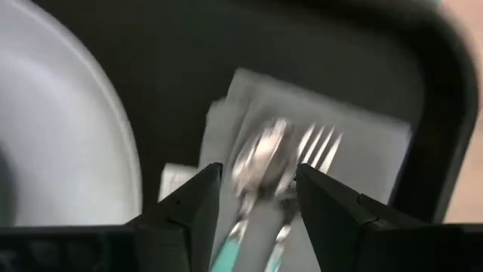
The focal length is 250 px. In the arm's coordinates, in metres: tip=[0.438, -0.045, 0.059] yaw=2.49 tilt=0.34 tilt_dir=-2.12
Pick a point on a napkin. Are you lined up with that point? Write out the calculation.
Napkin: pixel (362, 143)
Spot straight below the gripper: (258, 161)
Gap right in the picture: about 0.074 m
Gap up in the picture: about 0.012 m
Picture right, in the arm's axes = (cos(yaw), sin(yaw)) = (cos(2.49), sin(2.49)) = (-0.795, 0.606)
Picture up, in the arm's axes = (-sin(yaw), cos(yaw)) = (-0.606, -0.795)
Move = gap right * picture right + gap up * picture up = 0.074 * (-0.795, 0.606) + 0.012 * (-0.606, -0.795) = (-0.066, 0.035) m
Goal = tip + move = (0.438, -0.045) + (-0.066, 0.035) = (0.372, -0.010) m
Distance to move = sqrt((-0.066)^2 + 0.035^2) = 0.075 m
Lined up (within 0.02 m)? 0.075 >= 0.02, so no
